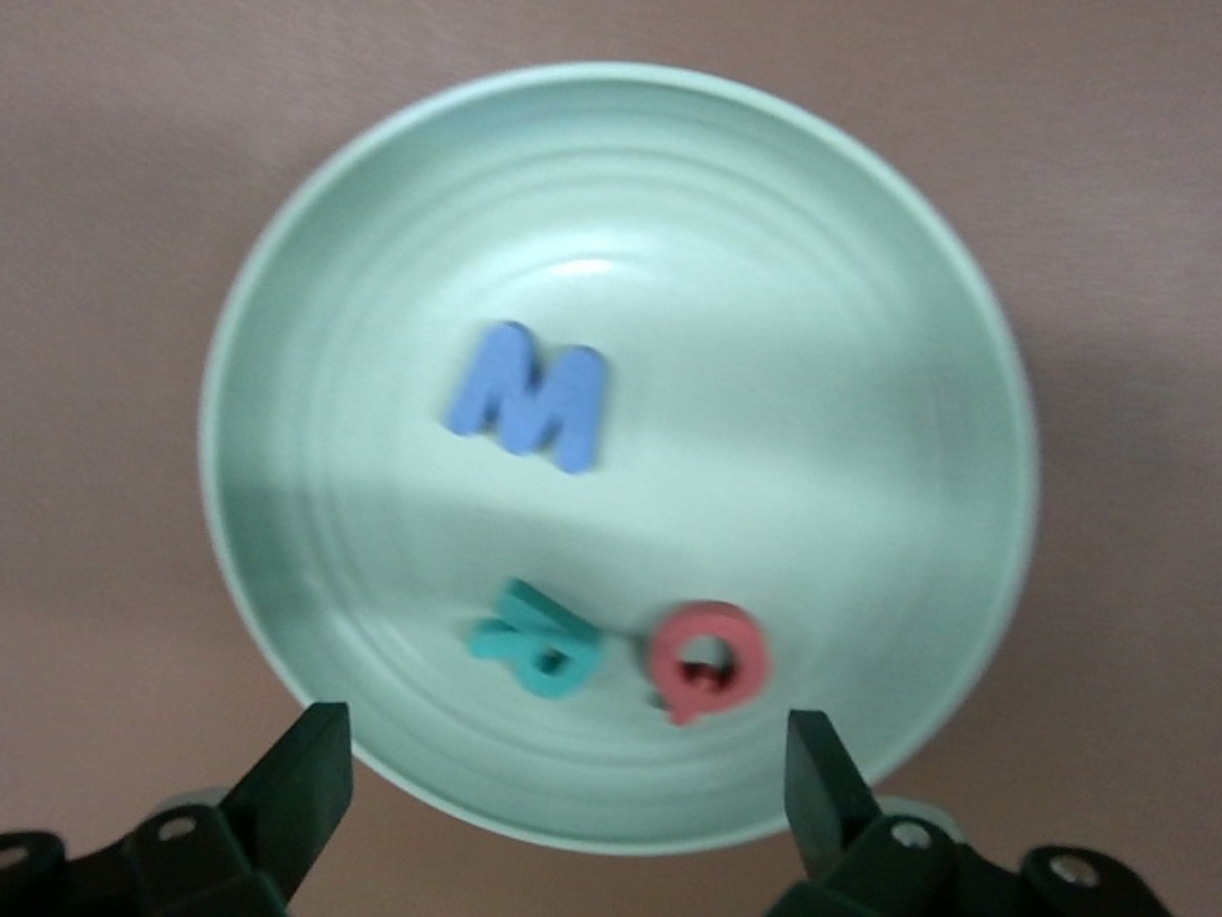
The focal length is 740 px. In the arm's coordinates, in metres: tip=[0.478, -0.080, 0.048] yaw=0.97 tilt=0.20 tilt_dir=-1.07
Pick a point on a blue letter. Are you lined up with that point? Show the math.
Blue letter: at (537, 409)
Where the gripper would land: (593, 649)
Offset right in the image ≈ -0.012 m
Offset up in the image ≈ 0.068 m
Image right, in the arm's axes = (cos(yaw), sin(yaw)) = (cos(0.97), sin(0.97)) = (0.565, 0.825)
Image up, in the arm's axes = (-sin(yaw), cos(yaw)) = (-0.825, 0.565)
Move = offset right × image right + offset up × image up = -0.012 × (0.565, 0.825) + 0.068 × (-0.825, 0.565) = (-0.063, 0.029) m
Target = tip + move = (0.478, -0.080) + (-0.063, 0.029) = (0.415, -0.051) m
Distance to move = √((-0.063)² + 0.029²) = 0.069 m
Lined up (within 0.02 m)? 0.069 ≥ 0.02, so no
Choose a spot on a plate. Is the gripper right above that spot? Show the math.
Plate: at (816, 430)
Where the gripper would land: (593, 649)
Offset right in the image ≈ 0.059 m
Offset up in the image ≈ 0.061 m
Image right, in the arm's axes = (cos(yaw), sin(yaw)) = (cos(0.97), sin(0.97)) = (0.565, 0.825)
Image up, in the arm's axes = (-sin(yaw), cos(yaw)) = (-0.825, 0.565)
Move = offset right × image right + offset up × image up = 0.059 × (0.565, 0.825) + 0.061 × (-0.825, 0.565) = (-0.017, 0.083) m
Target = tip + move = (0.478, -0.080) + (-0.017, 0.083) = (0.461, 0.003) m
Distance to move = √((-0.017)² + 0.083²) = 0.085 m
Lined up (within 0.02 m)? 0.085 ≥ 0.02, so no
